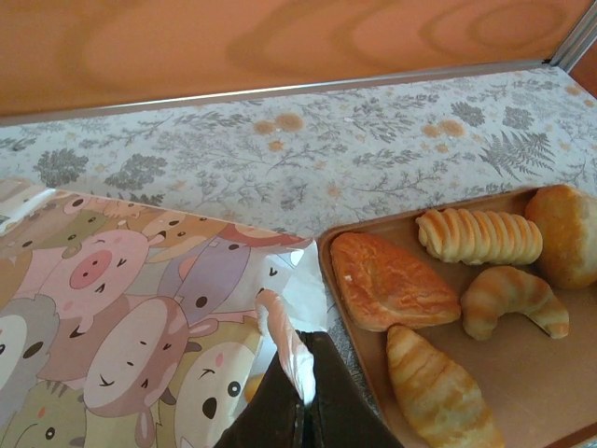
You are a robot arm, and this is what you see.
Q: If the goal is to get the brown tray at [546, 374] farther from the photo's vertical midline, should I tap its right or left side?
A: Left.
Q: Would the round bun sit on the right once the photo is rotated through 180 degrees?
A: No.
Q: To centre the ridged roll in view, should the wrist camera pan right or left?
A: Right.
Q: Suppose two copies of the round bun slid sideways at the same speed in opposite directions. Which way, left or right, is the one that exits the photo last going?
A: Left.
